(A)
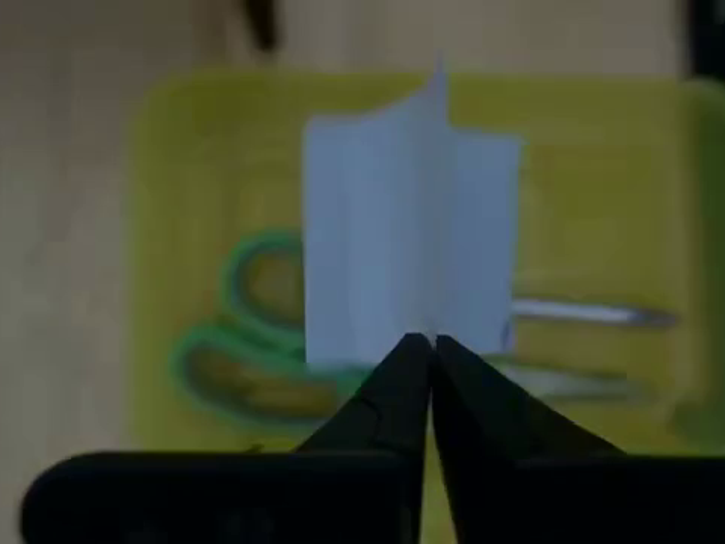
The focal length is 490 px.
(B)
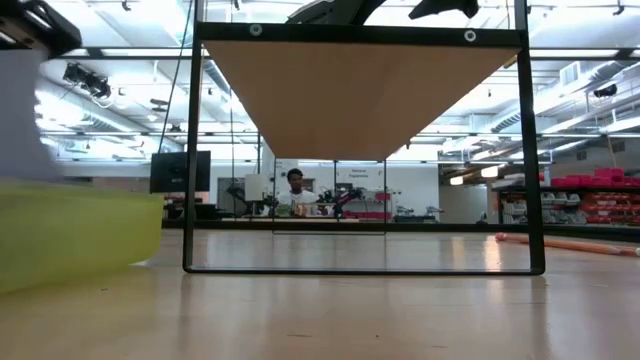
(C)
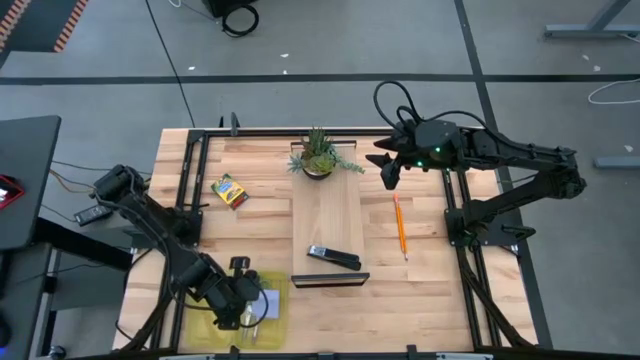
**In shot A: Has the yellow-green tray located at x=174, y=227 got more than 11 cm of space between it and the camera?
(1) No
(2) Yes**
(2)

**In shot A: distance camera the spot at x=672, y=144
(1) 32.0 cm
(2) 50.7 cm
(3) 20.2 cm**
(3)

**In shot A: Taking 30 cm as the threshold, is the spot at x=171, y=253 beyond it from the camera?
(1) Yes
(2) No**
(2)

